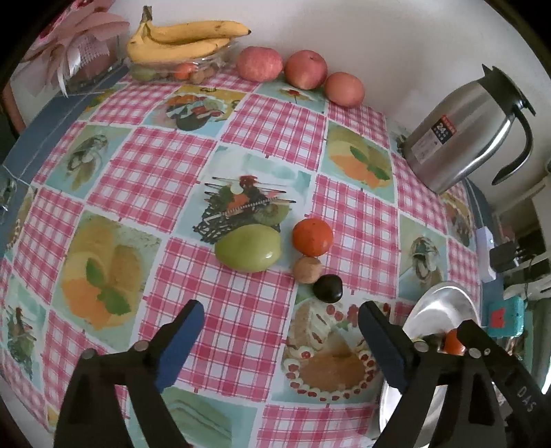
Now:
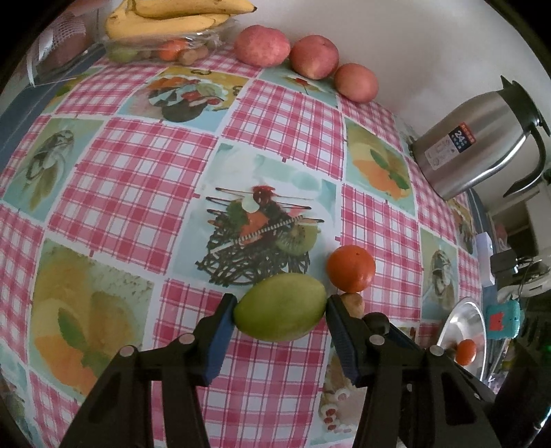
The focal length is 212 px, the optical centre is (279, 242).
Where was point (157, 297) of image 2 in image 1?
[163, 249]
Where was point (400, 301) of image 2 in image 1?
[371, 276]
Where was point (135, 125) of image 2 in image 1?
[156, 133]
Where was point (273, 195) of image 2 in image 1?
[255, 182]
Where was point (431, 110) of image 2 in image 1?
[422, 109]
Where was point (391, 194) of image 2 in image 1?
[367, 183]
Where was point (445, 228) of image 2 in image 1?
[433, 218]
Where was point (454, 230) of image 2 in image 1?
[444, 221]
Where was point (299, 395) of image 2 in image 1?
[263, 342]
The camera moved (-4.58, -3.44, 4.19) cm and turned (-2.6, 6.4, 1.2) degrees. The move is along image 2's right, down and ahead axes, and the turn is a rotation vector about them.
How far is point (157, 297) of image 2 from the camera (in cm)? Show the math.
Same point in image 1: (163, 249)
Lens distortion: too large to triangulate
Depth ≈ 11.7 cm
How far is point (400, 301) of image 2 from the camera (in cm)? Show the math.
Same point in image 1: (371, 276)
Lens distortion: too large to triangulate
Depth ≈ 18.3 cm
